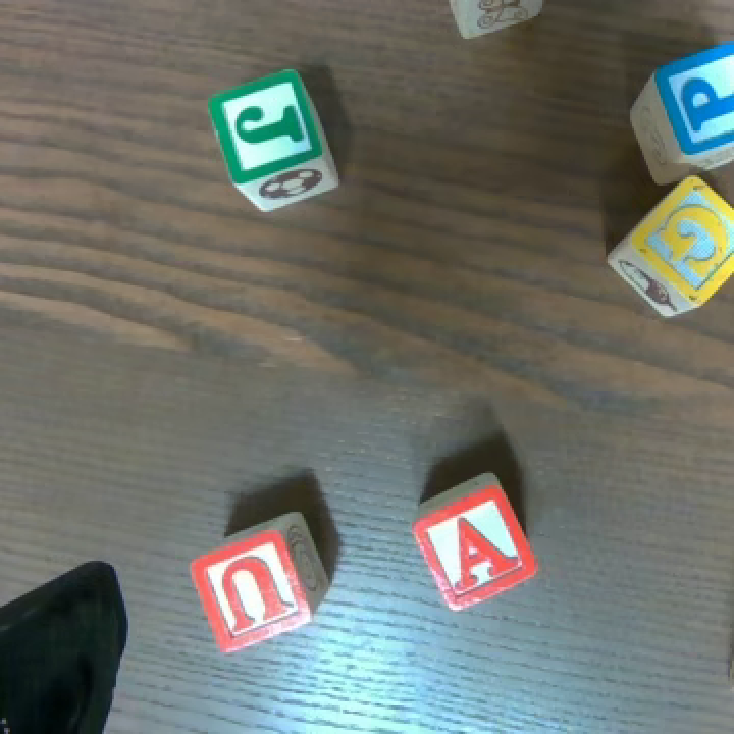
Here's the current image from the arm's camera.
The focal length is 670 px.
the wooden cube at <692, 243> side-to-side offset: Right: 7.6 cm
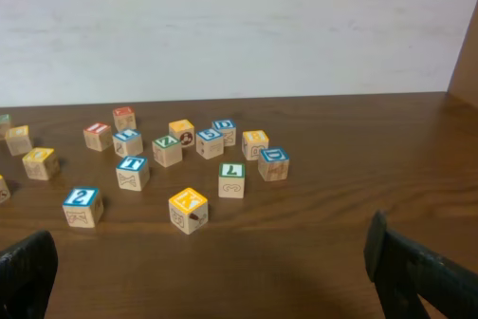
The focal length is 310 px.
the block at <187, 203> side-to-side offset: Left: 2.3 cm
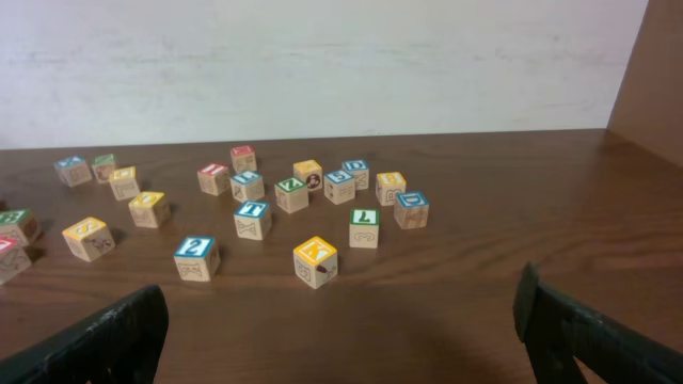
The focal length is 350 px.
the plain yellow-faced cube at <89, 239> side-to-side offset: Left: 25.0 cm
